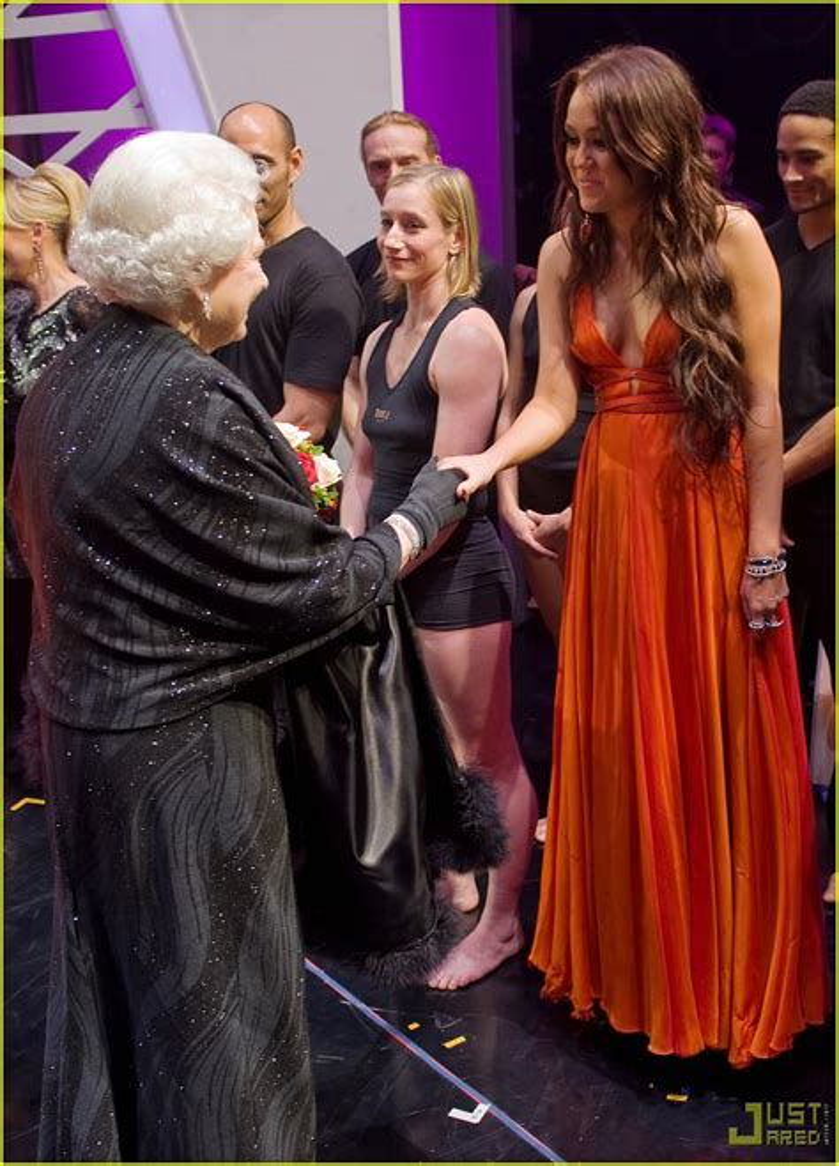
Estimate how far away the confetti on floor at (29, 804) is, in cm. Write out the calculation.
Endpoints: (9, 808), (43, 800)
Real size ≈ 11.4 cm
Apparent size = √((43 - 9)² + (808 - 800)²) = 35 px
Focal length ≈ 1390 px
Distance = focal length × real size / apparent size = 1390 × 11.4 / 35 = 452.7 cm
